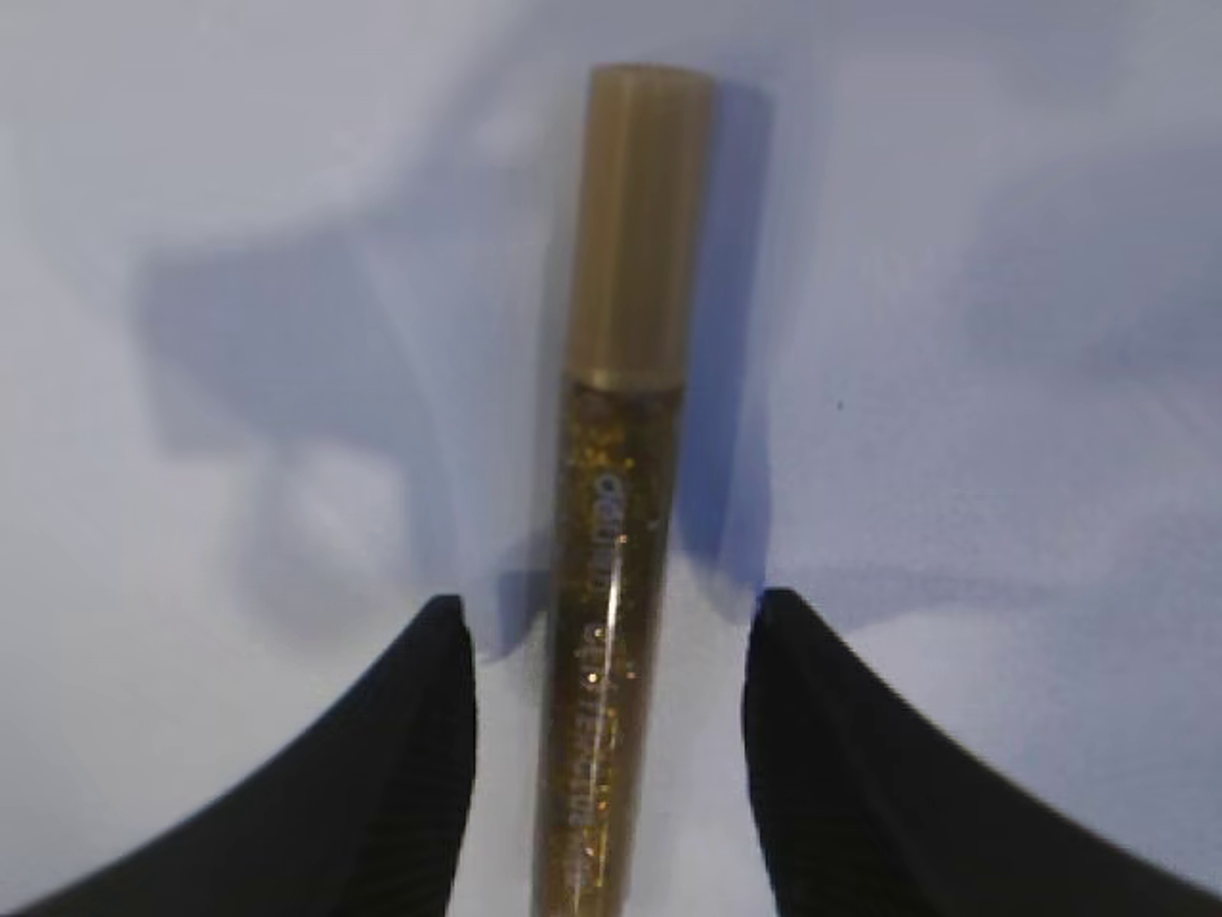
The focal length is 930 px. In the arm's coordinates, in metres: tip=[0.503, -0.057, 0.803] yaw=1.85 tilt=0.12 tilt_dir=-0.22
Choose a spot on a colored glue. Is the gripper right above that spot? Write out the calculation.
Colored glue: pixel (621, 480)
Going straight down, the gripper lands at: (606, 618)
Error right in the picture: about 0.002 m
Error up in the picture: about 0.023 m
Picture right, in the arm's axes = (cos(yaw), sin(yaw)) = (cos(1.85), sin(1.85)) = (-0.276, 0.961)
Picture up, in the arm's axes = (-sin(yaw), cos(yaw)) = (-0.961, -0.276)
Move = error right * picture right + error up * picture up = 0.002 * (-0.276, 0.961) + 0.023 * (-0.961, -0.276) = (-0.023, -0.004) m
Goal = tip + move = (0.503, -0.057) + (-0.023, -0.004) = (0.480, -0.061) m
Length of the move = sqrt((-0.023)^2 + (-0.004)^2) = 0.023 m
Lined up (within 0.02 m)? 0.023 >= 0.02, so no
